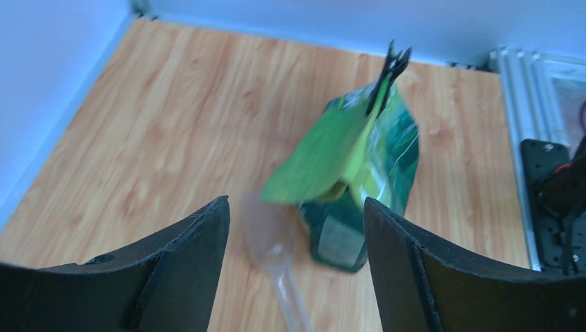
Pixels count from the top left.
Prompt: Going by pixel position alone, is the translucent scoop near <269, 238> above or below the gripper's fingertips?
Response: below

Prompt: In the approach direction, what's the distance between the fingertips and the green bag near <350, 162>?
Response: 0.058 m

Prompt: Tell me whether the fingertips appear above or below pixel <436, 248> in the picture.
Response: above

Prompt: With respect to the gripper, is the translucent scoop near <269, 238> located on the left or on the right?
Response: left

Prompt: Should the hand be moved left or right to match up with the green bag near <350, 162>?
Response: right

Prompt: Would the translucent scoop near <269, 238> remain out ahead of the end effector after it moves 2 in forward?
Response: yes

